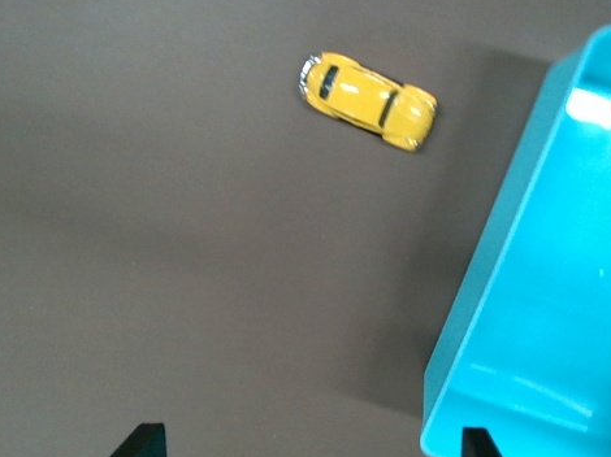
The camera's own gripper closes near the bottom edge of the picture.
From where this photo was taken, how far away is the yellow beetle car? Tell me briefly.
389mm or so.

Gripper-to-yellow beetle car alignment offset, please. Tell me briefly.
Translate 14mm to the right and 157mm up.

